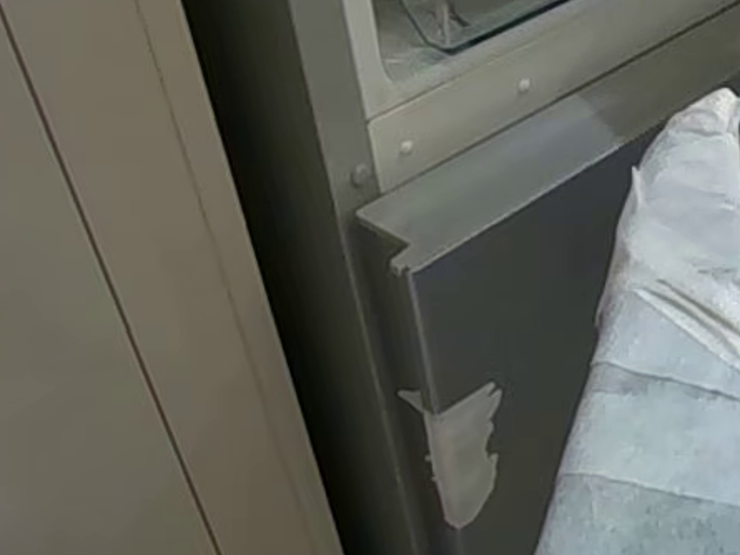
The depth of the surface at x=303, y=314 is 0.651 metres.
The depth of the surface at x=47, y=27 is 0.474 metres.
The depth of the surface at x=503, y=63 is 0.593 metres.
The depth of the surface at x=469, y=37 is 0.575 metres.
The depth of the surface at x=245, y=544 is 0.705 metres.
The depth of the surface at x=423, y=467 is 0.648 metres.
